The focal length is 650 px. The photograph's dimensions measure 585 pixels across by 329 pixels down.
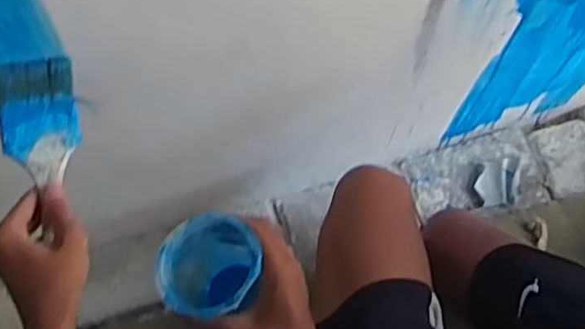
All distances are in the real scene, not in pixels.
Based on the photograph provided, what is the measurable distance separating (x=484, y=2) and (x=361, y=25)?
139 millimetres

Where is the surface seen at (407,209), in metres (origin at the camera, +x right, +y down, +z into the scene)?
(0.143, 0.056, 0.802)

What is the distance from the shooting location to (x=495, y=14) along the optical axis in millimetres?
709

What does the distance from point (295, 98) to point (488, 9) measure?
0.762 ft

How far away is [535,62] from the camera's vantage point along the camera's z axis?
862 mm

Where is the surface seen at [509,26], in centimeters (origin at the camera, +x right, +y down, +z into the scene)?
(25.1, -15.9, 74.3)

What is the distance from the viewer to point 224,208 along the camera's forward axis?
98.6 centimetres

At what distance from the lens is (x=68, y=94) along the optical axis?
57.5 cm

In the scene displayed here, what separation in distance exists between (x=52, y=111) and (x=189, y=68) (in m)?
0.139

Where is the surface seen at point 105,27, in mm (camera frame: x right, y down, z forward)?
(-156, -114, 542)

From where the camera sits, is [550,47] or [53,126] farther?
[550,47]

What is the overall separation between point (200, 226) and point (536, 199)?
2.147ft

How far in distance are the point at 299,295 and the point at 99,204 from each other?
1.416 ft

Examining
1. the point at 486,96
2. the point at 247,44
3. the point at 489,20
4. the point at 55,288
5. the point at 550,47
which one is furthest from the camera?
the point at 486,96

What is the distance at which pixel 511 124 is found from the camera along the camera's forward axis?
108.1 cm

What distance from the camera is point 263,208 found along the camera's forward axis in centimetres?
104.5

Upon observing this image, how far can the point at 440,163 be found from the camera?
106.9 centimetres

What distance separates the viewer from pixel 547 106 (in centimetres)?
106.2

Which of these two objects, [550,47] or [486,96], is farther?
[486,96]

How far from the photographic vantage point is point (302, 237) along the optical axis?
1.035 meters

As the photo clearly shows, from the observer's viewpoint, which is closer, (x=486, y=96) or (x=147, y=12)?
(x=147, y=12)

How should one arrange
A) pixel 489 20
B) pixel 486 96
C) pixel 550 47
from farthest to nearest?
pixel 486 96 → pixel 550 47 → pixel 489 20

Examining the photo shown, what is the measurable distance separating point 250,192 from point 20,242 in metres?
0.481
